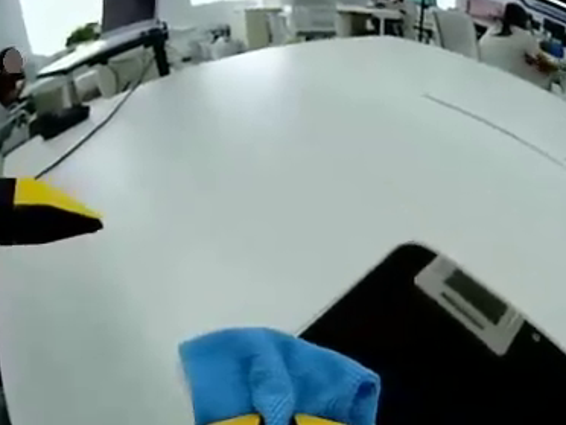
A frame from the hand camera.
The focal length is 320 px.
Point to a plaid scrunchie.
Not visible.
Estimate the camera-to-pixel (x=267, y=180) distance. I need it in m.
About 0.264 m.
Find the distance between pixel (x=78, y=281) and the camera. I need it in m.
About 0.190 m.
